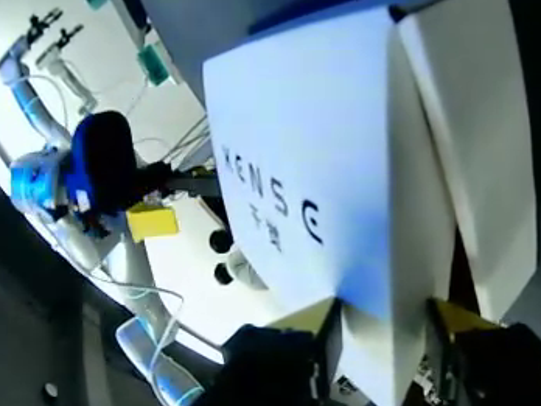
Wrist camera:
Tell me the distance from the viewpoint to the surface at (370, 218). 8.3 cm
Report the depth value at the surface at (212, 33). 29.4 cm
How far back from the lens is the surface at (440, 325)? 7.9 cm
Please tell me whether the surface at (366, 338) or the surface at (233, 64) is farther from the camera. the surface at (233, 64)
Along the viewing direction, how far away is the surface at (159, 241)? 310.5 cm
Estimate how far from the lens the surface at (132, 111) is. 279.3 cm
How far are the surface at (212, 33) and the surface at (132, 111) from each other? 287.4 cm
